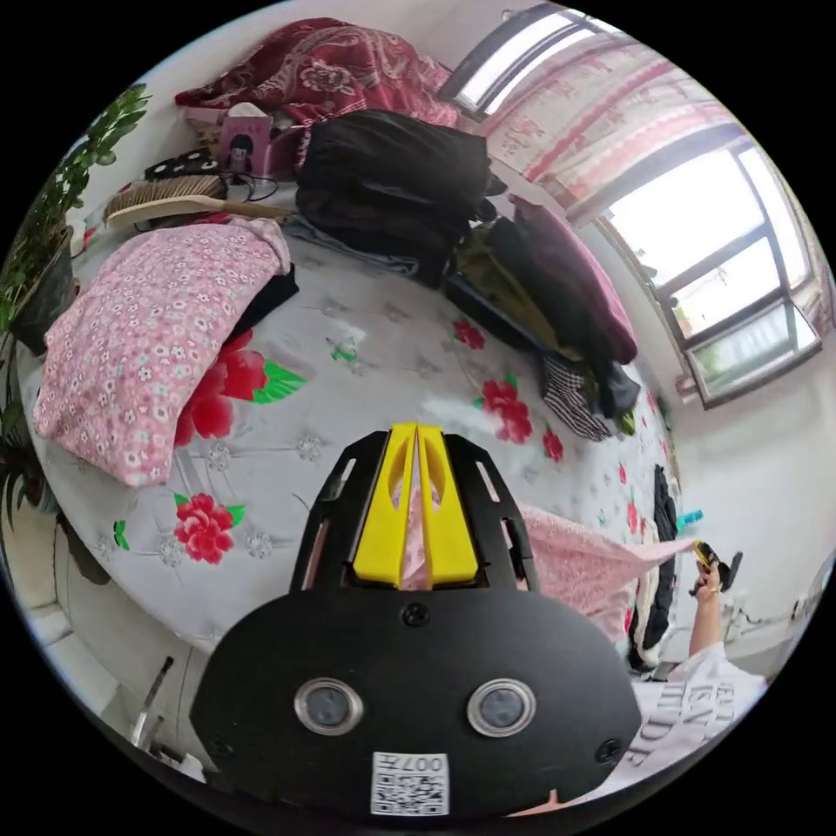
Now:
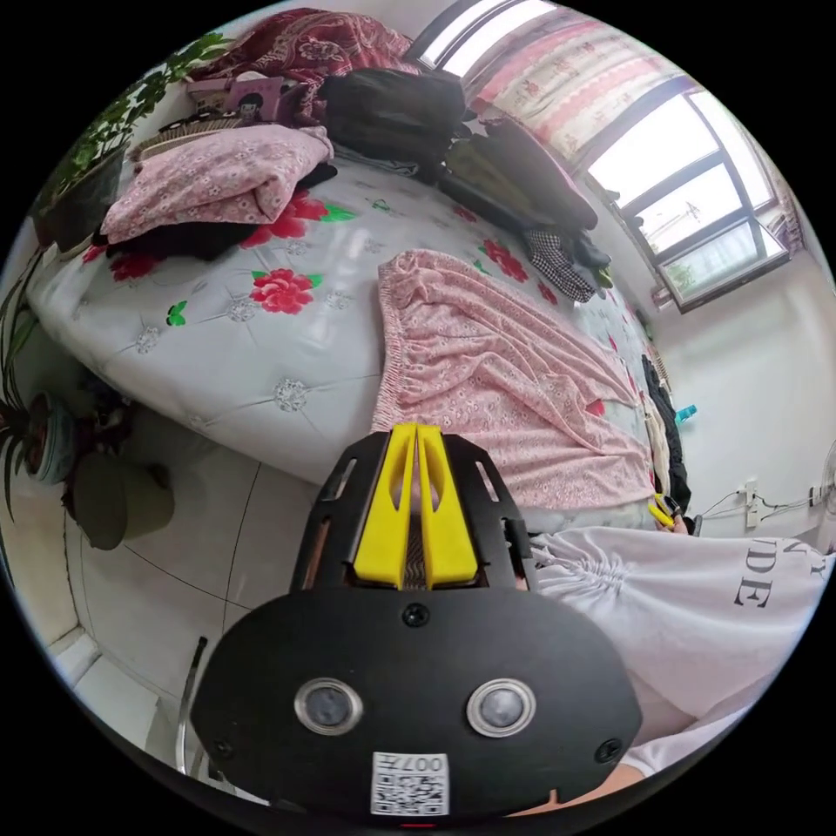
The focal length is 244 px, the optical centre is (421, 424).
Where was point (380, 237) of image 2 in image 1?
[329, 424]
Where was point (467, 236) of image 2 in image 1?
[461, 383]
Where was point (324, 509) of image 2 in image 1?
on the gripper
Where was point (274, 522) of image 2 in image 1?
hidden
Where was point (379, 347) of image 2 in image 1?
hidden
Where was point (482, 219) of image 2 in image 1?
[492, 339]
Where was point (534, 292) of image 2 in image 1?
[536, 452]
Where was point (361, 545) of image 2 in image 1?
on the gripper
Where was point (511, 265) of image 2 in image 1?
[514, 416]
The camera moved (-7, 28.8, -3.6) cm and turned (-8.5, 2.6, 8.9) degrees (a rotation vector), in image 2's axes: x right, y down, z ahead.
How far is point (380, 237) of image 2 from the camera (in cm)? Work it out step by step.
Same point in image 1: (329, 424)
Lens distortion: too large to triangulate
Depth ≈ 33.5 cm
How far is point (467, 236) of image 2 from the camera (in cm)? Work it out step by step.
Same point in image 1: (461, 383)
Lens distortion: too large to triangulate
Depth ≈ 46.2 cm
